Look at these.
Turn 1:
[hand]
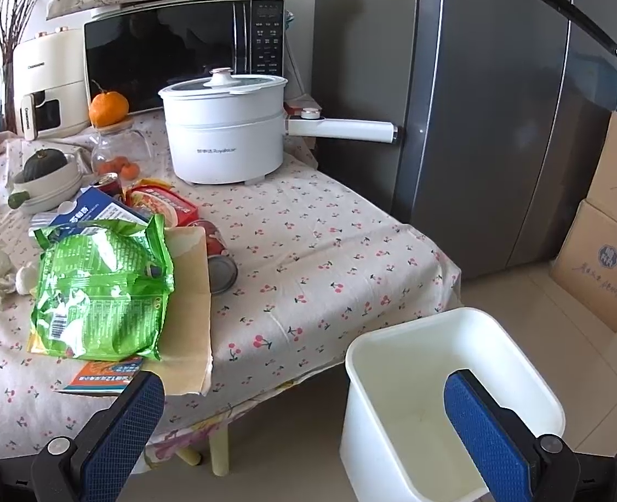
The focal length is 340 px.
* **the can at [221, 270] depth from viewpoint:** 349mm
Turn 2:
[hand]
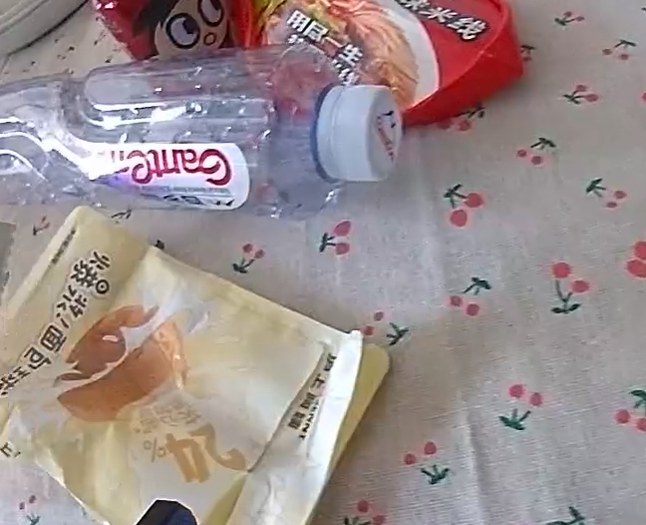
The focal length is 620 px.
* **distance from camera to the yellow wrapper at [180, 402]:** 195mm
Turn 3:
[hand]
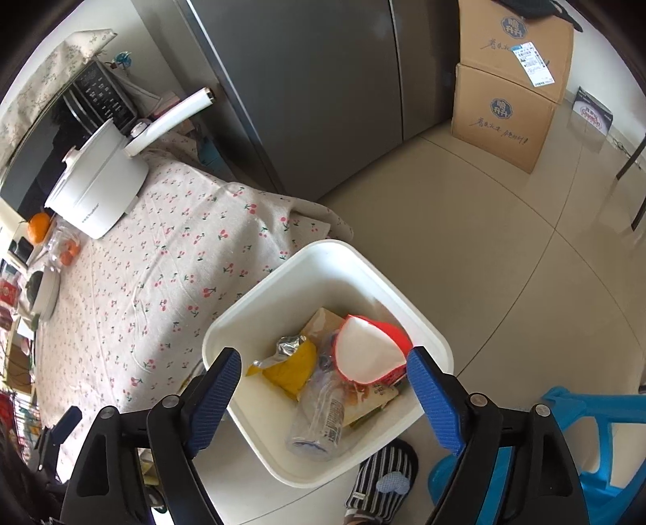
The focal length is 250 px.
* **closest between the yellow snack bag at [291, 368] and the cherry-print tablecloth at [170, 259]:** The cherry-print tablecloth
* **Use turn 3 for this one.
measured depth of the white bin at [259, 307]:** 306mm
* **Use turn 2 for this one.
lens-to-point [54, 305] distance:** 226mm
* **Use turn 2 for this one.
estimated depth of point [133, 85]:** 212mm
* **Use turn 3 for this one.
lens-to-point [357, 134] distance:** 531mm
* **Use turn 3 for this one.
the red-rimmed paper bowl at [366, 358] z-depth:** 306mm
